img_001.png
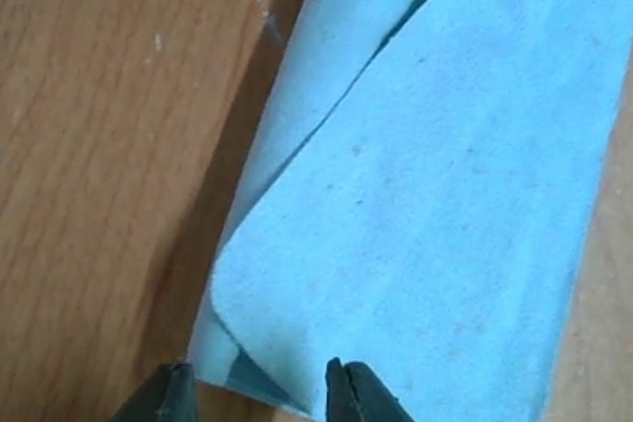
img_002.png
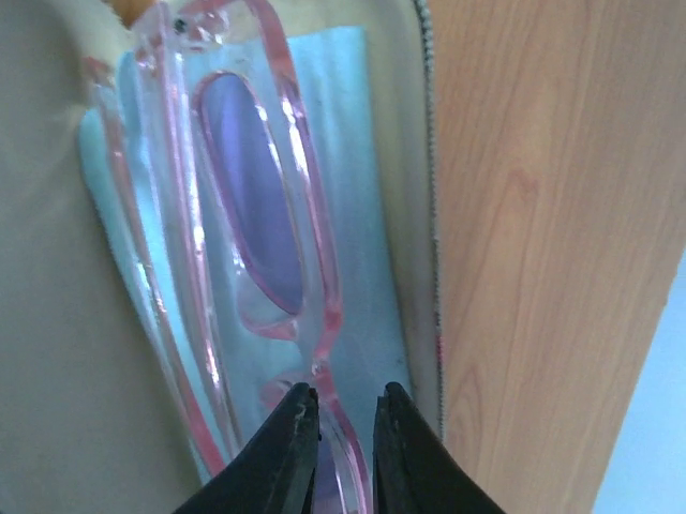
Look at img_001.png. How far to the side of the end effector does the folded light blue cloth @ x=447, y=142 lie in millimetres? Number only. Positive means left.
-34
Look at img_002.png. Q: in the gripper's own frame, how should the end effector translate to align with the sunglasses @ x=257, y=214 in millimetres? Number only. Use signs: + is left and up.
[24, 31]
